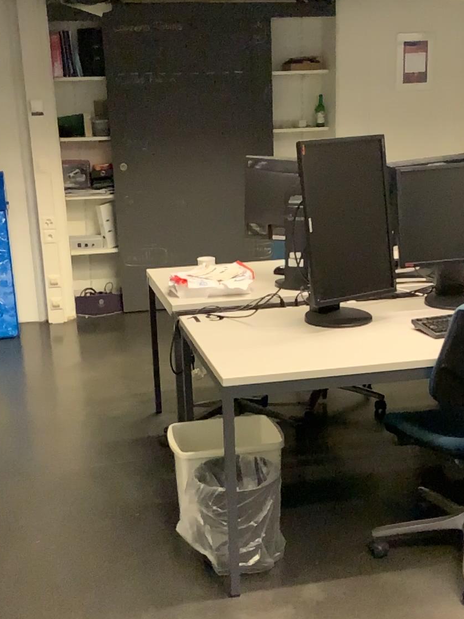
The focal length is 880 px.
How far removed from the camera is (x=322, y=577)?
283 centimetres

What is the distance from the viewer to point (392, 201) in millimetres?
3199

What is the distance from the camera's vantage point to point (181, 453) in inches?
122

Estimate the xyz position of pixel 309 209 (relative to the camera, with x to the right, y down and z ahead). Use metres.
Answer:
(0.26, -0.33, 2.94)

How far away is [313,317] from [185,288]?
646mm

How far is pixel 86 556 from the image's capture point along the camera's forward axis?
2996 millimetres

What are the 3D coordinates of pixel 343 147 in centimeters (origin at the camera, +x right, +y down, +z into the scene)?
(38, -56, 306)

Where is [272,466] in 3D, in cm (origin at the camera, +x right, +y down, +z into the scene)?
(14, 54, 303)

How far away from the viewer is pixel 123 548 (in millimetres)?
3047

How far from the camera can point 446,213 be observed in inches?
128

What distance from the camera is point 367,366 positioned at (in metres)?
2.67

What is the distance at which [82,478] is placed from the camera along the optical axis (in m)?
3.63

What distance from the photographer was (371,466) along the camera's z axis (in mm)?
3686
